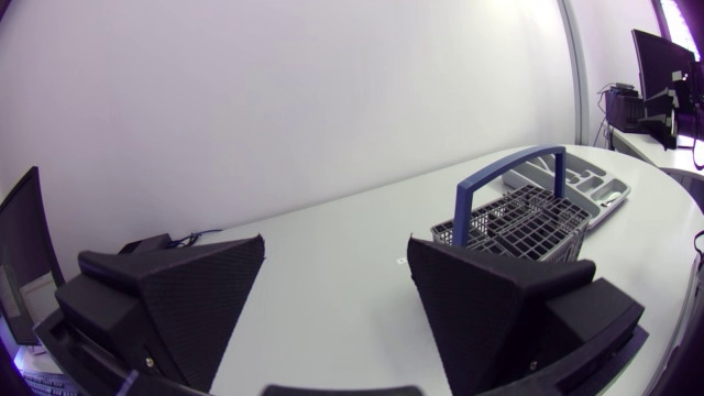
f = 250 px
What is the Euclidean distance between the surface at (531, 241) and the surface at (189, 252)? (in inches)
13.0 in.
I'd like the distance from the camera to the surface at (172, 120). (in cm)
63.5 cm.
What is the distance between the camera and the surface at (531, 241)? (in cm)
23.2 cm.
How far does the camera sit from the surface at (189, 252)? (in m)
0.062 m.
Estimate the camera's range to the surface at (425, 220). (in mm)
560 mm.
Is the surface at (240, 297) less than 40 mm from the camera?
No.
